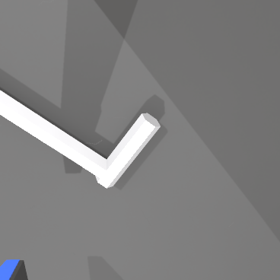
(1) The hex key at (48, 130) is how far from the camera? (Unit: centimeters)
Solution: 15.0cm
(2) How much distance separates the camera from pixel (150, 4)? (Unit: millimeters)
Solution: 134mm
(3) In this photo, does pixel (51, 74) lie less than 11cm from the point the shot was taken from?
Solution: No
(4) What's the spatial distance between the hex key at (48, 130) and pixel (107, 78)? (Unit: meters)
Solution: 0.027m
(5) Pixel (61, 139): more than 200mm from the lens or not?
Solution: No
